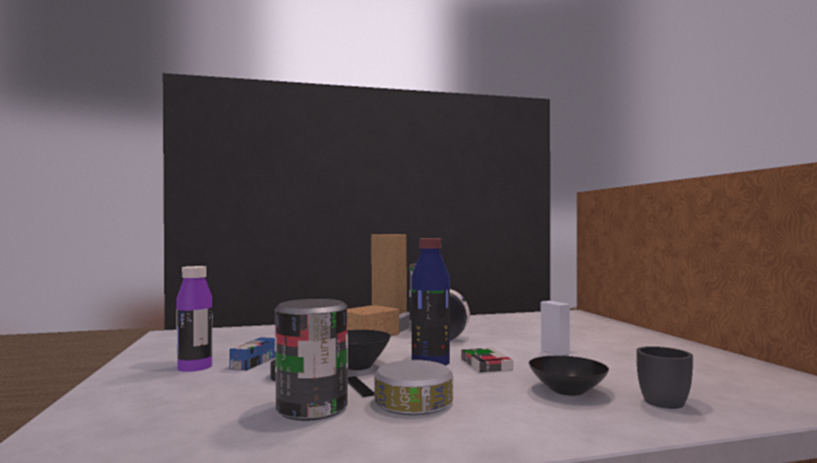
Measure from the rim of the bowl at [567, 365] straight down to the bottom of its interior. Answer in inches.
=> 1.1
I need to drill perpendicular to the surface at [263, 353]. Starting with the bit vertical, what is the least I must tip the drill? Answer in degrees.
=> 90
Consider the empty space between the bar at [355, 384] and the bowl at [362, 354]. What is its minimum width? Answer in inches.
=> 1.1
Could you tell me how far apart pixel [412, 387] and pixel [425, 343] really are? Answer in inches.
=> 6.9
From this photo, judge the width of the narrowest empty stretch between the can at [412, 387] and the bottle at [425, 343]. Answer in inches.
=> 3.5
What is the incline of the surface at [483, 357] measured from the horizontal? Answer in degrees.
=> 1
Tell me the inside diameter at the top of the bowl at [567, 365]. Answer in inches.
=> 3.3
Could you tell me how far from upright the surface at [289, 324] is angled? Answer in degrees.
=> 0
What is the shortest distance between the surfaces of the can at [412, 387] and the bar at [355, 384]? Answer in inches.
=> 0.2
